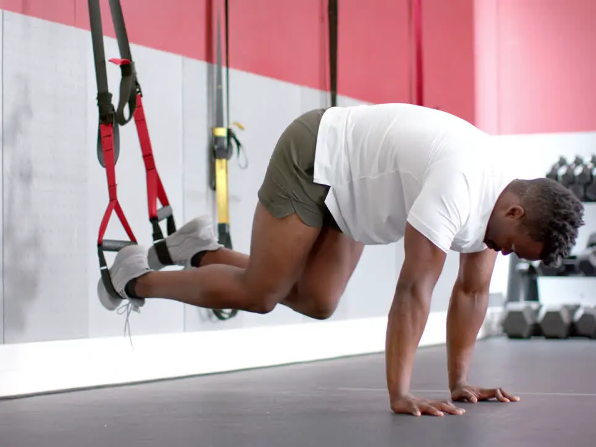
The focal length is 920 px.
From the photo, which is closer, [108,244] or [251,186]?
[108,244]

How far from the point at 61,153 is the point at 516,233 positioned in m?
1.65

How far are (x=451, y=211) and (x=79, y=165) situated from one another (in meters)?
1.57

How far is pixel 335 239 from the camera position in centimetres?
273

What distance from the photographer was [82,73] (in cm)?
324

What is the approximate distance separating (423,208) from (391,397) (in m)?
0.51

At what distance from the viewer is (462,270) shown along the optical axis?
8.80 feet

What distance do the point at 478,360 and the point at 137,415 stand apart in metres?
2.20

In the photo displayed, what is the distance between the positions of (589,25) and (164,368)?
14.8 ft

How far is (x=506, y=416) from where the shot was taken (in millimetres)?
2328

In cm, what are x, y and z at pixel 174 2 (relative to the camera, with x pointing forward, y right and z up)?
(374, -50, 90)

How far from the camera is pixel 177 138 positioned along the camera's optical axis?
3.71 meters

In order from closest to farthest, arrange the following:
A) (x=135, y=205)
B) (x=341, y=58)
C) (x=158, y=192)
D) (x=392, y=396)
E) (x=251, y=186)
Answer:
1. (x=392, y=396)
2. (x=158, y=192)
3. (x=135, y=205)
4. (x=251, y=186)
5. (x=341, y=58)

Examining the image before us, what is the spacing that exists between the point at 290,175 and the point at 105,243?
69 cm

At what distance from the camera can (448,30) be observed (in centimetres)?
644

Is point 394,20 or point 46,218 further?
point 394,20

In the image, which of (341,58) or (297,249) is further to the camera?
(341,58)

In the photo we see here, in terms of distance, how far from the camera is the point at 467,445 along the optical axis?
6.13 ft

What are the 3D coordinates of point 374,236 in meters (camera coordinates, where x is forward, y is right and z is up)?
(2.54, 0.21, -0.03)

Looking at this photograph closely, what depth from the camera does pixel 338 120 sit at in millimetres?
2560

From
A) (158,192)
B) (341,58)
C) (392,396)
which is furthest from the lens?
(341,58)

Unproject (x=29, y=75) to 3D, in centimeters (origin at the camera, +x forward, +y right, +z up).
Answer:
(303, -89, 49)

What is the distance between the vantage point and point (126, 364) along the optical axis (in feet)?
10.9
